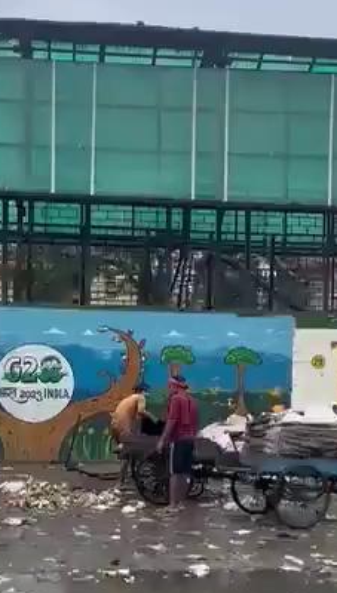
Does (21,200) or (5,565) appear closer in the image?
(5,565)

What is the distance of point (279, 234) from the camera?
32.5 meters

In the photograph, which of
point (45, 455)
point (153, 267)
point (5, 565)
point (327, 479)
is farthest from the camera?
point (153, 267)

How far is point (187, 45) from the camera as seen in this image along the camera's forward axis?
2423 cm

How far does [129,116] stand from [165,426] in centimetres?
1001

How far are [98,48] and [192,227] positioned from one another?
8328 mm

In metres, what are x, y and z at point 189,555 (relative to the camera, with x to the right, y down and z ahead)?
(0.21, 2.64, 11.37)

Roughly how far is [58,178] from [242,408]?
594 cm

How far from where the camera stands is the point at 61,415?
21.5m

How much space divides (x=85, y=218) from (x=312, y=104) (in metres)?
5.97

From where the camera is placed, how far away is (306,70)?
25.4 metres

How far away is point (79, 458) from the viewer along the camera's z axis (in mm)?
21411

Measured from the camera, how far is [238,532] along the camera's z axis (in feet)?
42.1

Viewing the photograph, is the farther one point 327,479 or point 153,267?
point 153,267

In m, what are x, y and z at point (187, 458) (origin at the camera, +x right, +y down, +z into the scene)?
(0.25, 2.10, 14.47)

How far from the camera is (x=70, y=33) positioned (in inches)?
941

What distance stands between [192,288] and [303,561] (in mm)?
22909

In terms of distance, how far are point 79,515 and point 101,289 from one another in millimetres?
20097

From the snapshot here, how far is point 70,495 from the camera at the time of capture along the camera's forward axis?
15839 millimetres

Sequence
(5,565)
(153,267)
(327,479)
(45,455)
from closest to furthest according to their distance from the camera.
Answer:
(5,565) < (327,479) < (45,455) < (153,267)

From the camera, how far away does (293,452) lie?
13208 mm

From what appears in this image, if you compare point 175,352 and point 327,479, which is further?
point 175,352

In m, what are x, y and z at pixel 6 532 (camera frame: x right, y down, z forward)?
(-1.82, 2.66, 12.57)
